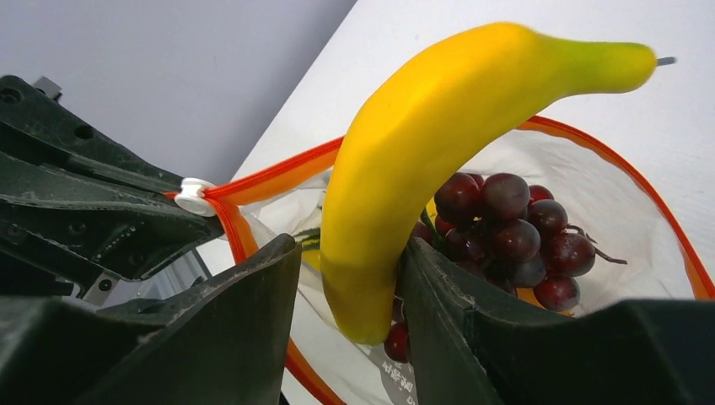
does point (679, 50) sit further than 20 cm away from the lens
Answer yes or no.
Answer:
Yes.
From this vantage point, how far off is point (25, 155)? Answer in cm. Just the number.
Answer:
15.7
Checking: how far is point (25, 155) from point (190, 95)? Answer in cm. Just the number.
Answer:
47.6
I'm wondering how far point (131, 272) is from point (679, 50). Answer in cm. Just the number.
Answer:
43.2
